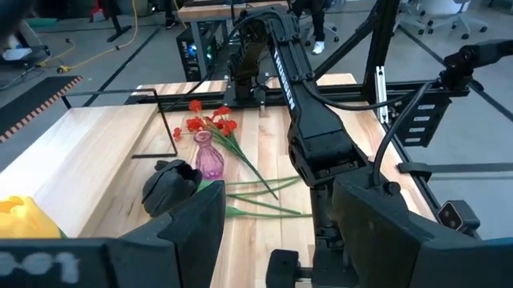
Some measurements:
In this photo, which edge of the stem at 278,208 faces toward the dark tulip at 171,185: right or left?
left
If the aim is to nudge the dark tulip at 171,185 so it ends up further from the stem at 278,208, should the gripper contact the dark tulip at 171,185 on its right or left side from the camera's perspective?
right
